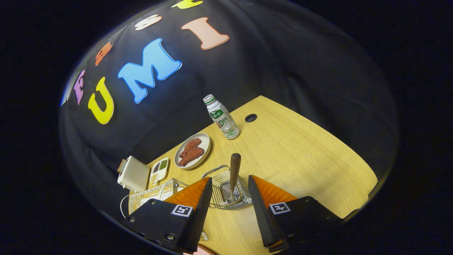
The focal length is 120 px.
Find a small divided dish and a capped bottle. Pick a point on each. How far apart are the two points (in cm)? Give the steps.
Small divided dish: pixel (159, 170), depth ~ 50.0 cm
Capped bottle: pixel (223, 117), depth ~ 37.1 cm
Gap across the image ~ 44.9 cm
Depth gap = 50.0 - 37.1 = 12.9 cm
Distance = sqrt(gap across the image**2 + depth gap**2) = sqrt(44.9**2 + 12.9**2) = 46.7 cm
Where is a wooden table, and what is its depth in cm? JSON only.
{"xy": [300, 159], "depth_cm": 24.5}
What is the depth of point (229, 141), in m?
0.439
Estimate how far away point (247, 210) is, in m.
0.208
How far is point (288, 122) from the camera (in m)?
0.357
